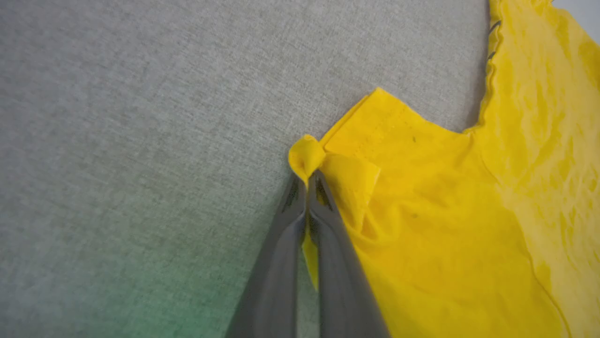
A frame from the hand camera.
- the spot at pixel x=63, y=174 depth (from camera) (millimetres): 77
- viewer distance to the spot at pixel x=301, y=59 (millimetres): 110
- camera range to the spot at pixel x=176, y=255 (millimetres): 83
